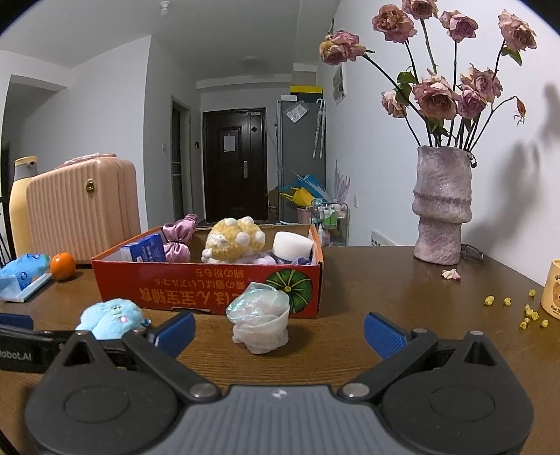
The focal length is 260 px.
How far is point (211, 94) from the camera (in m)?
4.056
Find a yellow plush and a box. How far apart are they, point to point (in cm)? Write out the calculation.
Yellow plush: at (233, 241), depth: about 32.9 cm
Box: at (210, 284), depth: about 30.0 cm
Difference in the image plane: about 5.6 cm
Depth difference = 32.9 - 30.0 = 2.9 cm
Total distance = sqrt(difference in the image plane^2 + depth difference^2) = sqrt(5.6^2 + 2.9^2) = 6.3 cm
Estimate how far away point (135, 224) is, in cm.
55.2
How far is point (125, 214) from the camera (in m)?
0.503
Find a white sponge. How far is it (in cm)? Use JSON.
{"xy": [292, 244], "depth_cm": 39.0}
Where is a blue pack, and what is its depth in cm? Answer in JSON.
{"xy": [145, 250], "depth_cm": 33.5}
